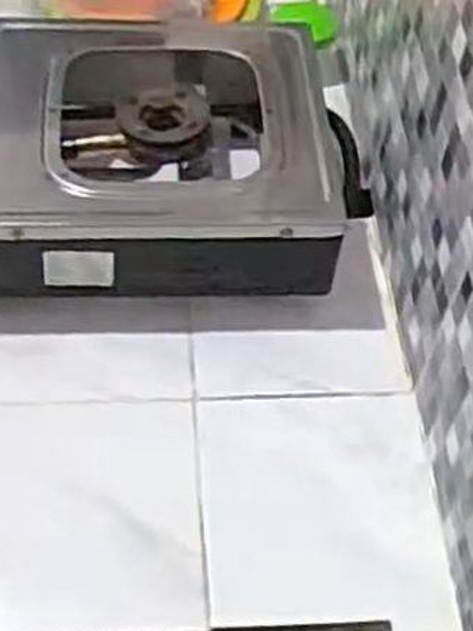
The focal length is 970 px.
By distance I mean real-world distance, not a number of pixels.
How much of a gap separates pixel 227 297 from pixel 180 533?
21.3 centimetres

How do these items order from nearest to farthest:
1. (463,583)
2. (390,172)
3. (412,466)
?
(463,583) → (412,466) → (390,172)

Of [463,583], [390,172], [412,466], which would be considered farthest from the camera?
[390,172]

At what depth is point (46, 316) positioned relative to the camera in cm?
82.7

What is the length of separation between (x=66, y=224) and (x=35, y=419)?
0.520ft

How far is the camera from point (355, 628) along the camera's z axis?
0.700 m

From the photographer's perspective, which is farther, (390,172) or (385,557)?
(390,172)

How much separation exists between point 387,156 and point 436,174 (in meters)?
0.141

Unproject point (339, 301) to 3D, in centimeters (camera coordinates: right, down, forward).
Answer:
(9.4, -1.2, 89.3)

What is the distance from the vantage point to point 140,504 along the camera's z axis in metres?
0.742

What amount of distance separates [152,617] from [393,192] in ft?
1.428

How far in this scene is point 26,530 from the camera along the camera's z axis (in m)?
0.718

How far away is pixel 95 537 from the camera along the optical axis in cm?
72.2

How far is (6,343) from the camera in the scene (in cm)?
82.6

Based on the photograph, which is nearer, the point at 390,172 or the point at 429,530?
the point at 429,530

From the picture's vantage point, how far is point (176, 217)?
0.773m

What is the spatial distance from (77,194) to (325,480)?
30.5 centimetres

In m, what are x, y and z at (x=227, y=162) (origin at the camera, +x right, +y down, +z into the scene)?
(-0.009, -0.155, 0.978)

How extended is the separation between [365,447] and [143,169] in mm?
308

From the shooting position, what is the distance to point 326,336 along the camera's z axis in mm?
858

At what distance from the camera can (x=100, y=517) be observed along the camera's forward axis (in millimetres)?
733

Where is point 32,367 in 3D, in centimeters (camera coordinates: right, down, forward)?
(-17.1, 4.4, 80.9)

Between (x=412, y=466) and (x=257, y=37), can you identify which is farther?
(x=257, y=37)
